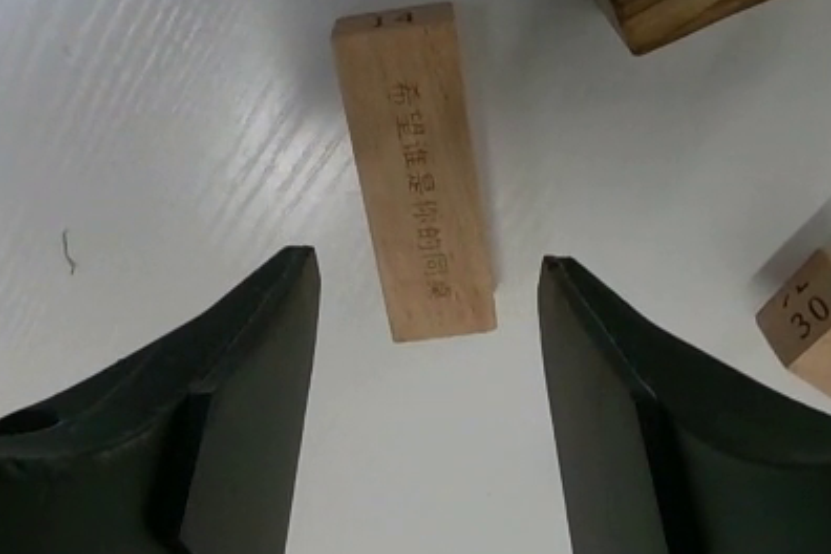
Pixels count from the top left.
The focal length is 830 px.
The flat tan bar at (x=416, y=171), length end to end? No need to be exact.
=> Probably 8 cm.
